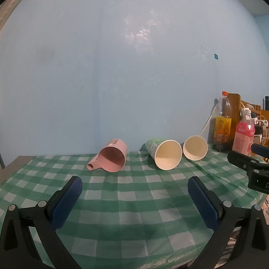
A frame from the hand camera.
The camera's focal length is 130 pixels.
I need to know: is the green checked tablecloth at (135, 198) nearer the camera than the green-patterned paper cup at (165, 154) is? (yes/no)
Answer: yes
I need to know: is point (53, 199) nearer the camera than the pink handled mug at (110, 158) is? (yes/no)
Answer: yes
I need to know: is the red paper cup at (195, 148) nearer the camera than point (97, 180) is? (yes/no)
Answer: no
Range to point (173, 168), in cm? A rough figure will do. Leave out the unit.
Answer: 35
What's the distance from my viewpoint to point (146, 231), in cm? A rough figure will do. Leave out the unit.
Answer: 15
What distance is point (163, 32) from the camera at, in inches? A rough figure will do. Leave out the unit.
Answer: 16
